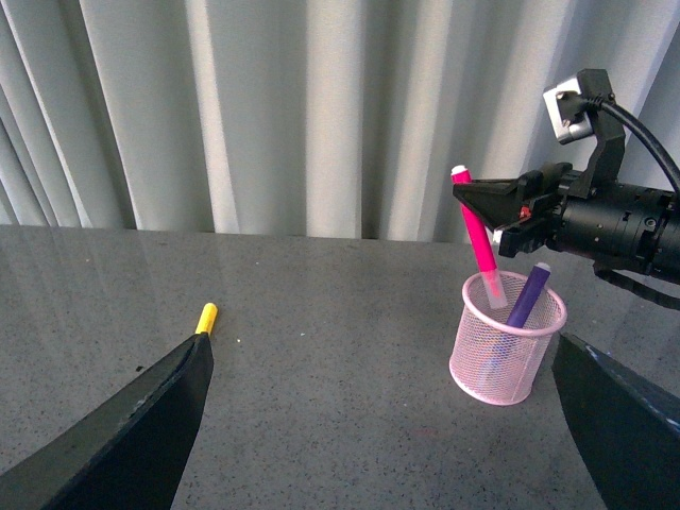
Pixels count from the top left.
Distance from the fingertips to the bright pink marker: 265 mm.
